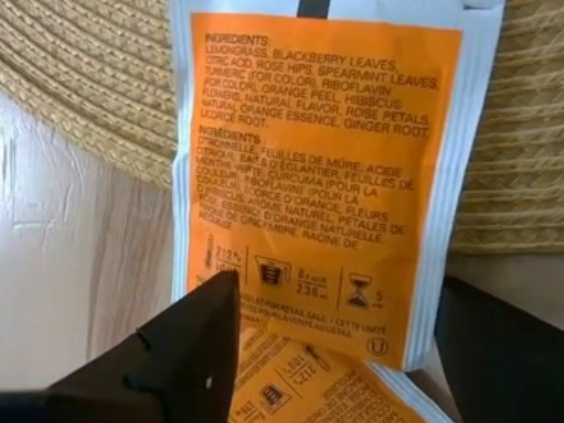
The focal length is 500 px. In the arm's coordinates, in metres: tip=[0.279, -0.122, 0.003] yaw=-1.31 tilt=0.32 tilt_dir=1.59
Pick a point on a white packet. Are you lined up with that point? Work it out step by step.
White packet: pixel (333, 58)
Spot straight below the gripper: (344, 296)
Offset right in the image ≈ -0.002 m
Offset up in the image ≈ 0.050 m
Image right, in the arm's axes = (cos(yaw), sin(yaw)) = (cos(-1.31), sin(-1.31)) = (0.258, -0.966)
Image up, in the arm's axes = (-sin(yaw), cos(yaw)) = (0.966, 0.258)
Move = offset right · image right + offset up · image up = -0.002 · (0.258, -0.966) + 0.050 · (0.966, 0.258) = (0.048, 0.015) m
Target = tip + move = (0.279, -0.122) + (0.048, 0.015) = (0.327, -0.107) m
Length of the move = √(0.048² + 0.015²) = 0.050 m
Lined up (within 0.02 m)? 0.050 ≥ 0.02, so no
